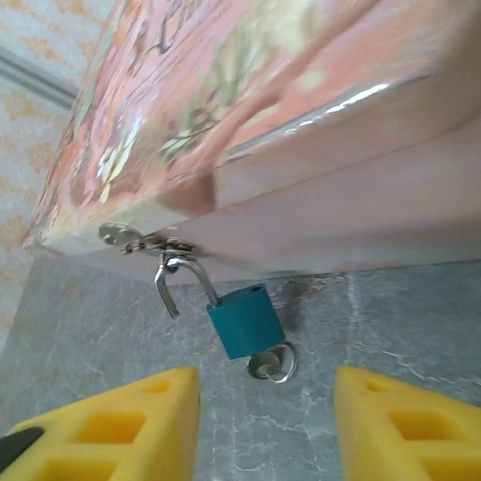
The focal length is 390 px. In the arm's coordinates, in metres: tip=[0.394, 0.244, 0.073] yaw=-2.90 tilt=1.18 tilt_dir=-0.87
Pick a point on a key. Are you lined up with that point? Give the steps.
Key: at (273, 362)
Where the gripper would land if lowered straight down: (391, 404)
Error right in the picture ≈ -0.053 m
Error up in the picture ≈ 0.021 m
Picture right, in the arm's axes = (cos(yaw), sin(yaw)) = (cos(-2.90), sin(-2.90)) = (-0.971, -0.239)
Picture up, in the arm's axes = (-sin(yaw), cos(yaw)) = (0.239, -0.971)
Move = error right * picture right + error up * picture up = -0.053 * (-0.971, -0.239) + 0.021 * (0.239, -0.971) = (0.056, -0.008) m
New position = tip + move = (0.394, 0.244) + (0.056, -0.008) = (0.450, 0.236) m
Distance to move = sqrt(0.056^2 + (-0.008)^2) = 0.057 m
Lined up (within 0.02 m)? 0.057 >= 0.02, so no
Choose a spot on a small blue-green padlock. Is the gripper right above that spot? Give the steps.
Small blue-green padlock: at (245, 320)
Where the gripper would land if lowered straight down: (391, 404)
Error right in the picture ≈ -0.040 m
Error up in the picture ≈ 0.031 m
Picture right, in the arm's axes = (cos(yaw), sin(yaw)) = (cos(-2.90), sin(-2.90)) = (-0.971, -0.239)
Picture up, in the arm's axes = (-sin(yaw), cos(yaw)) = (0.239, -0.971)
Move = error right * picture right + error up * picture up = -0.040 * (-0.971, -0.239) + 0.031 * (0.239, -0.971) = (0.046, -0.021) m
New position = tip + move = (0.394, 0.244) + (0.046, -0.021) = (0.440, 0.223) m
Distance to move = sqrt(0.046^2 + (-0.021)^2) = 0.051 m
Lined up (within 0.02 m)? 0.051 >= 0.02, so no
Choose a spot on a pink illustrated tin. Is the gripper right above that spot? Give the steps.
Pink illustrated tin: at (342, 171)
Where the gripper would land if lowered straight down: (391, 404)
Error right in the picture ≈ 0.037 m, after correcting for the viewing angle (in raw pixels, the point is left of the landing spot)
Error up in the picture ≈ 0.035 m
Picture right, in the arm's axes = (cos(yaw), sin(yaw)) = (cos(-2.90), sin(-2.90)) = (-0.971, -0.239)
Picture up, in the arm's axes = (-sin(yaw), cos(yaw)) = (0.239, -0.971)
Move = error right * picture right + error up * picture up = 0.037 * (-0.971, -0.239) + 0.035 * (0.239, -0.971) = (-0.028, -0.043) m
New position = tip + move = (0.394, 0.244) + (-0.028, -0.043) = (0.366, 0.201) m
Distance to move = sqrt((-0.028)^2 + (-0.043)^2) = 0.051 m
Lined up (within 0.02 m)? 0.051 >= 0.02, so no
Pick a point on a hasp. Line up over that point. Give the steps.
Hasp: at (132, 241)
Where the gripper would land if lowered straight down: (391, 404)
Error right in the picture ≈ -0.047 m
Error up in the picture ≈ 0.051 m
Picture right, in the arm's axes = (cos(yaw), sin(yaw)) = (cos(-2.90), sin(-2.90)) = (-0.971, -0.239)
Picture up, in the arm's axes = (-sin(yaw), cos(yaw)) = (0.239, -0.971)
Move = error right * picture right + error up * picture up = -0.047 * (-0.971, -0.239) + 0.051 * (0.239, -0.971) = (0.058, -0.038) m
New position = tip + move = (0.394, 0.244) + (0.058, -0.038) = (0.452, 0.206) m
Distance to move = sqrt(0.058^2 + (-0.038)^2) = 0.069 m
Lined up already (within 0.02 m)? 0.069 >= 0.02, so no
